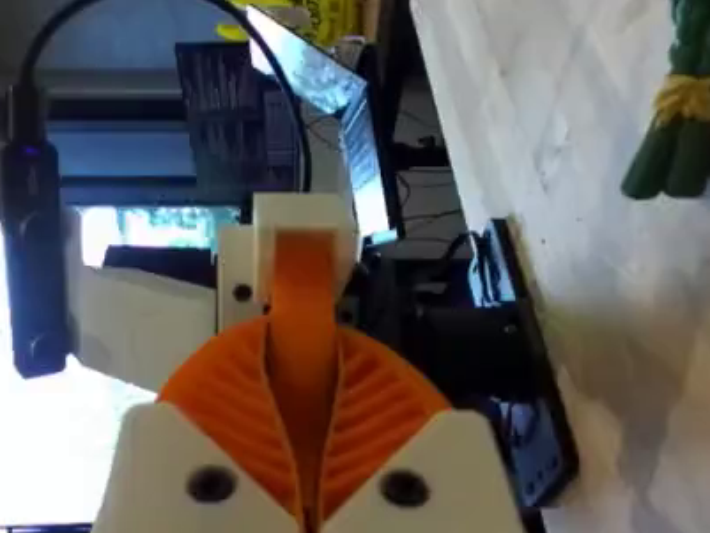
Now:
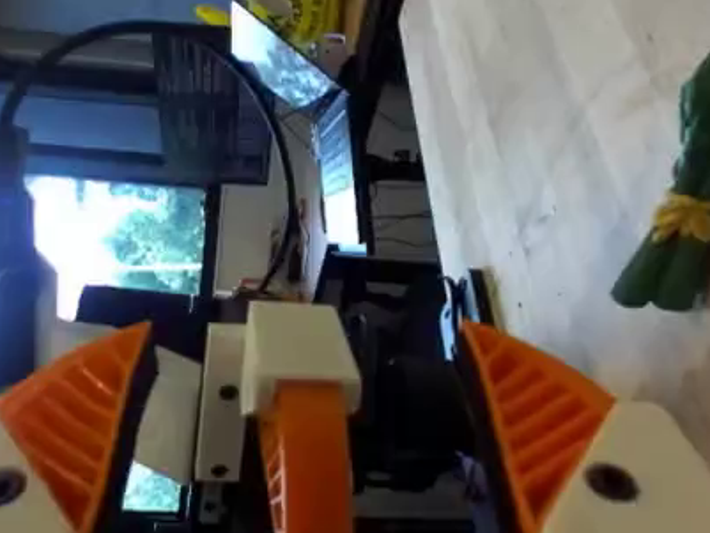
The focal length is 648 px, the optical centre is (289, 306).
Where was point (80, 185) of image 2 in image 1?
[120, 216]
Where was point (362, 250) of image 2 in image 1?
[393, 236]
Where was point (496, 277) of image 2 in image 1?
[519, 222]
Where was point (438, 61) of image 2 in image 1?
[448, 27]
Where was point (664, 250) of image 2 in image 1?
[669, 135]
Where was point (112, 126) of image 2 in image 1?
[145, 153]
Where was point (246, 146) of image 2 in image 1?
[276, 156]
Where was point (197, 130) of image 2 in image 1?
[226, 144]
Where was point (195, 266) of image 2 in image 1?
hidden
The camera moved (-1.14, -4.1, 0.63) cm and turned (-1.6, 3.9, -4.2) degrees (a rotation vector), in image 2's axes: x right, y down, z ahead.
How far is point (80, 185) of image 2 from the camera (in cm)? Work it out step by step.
Same point in image 1: (120, 216)
Lens distortion: small
Corrected for the turn = (120, 216) rotated by (1.6, -3.9, 4.2) degrees = (79, 181)
Shift in y = 181 - 185 = -4 px, too small to triangulate
Depth by eye ≈ 341.4 cm
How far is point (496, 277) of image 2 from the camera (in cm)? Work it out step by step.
Same point in image 1: (519, 222)
Lens distortion: small
Corrected for the turn = (519, 222) rotated by (1.6, -3.9, 4.2) degrees = (477, 221)
Shift in y = 221 - 277 = -56 px
Pixels from centre = 221 - 306 = -85 px
Depth = (focal length × move down - pixels from centre × move ahead) / shift = (648 × (-4.1) - (-85) × 0.63) / (-56) = (-2656.8 - (-53.55)) / (-56) = -2603.25 / (-56) = 46.5 cm
